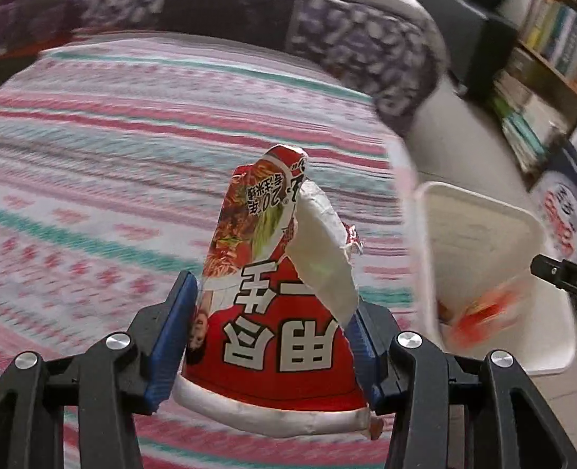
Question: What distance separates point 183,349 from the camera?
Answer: 0.089 meters

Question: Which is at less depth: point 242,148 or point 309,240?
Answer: point 309,240

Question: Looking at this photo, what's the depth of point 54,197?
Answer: 0.250 meters

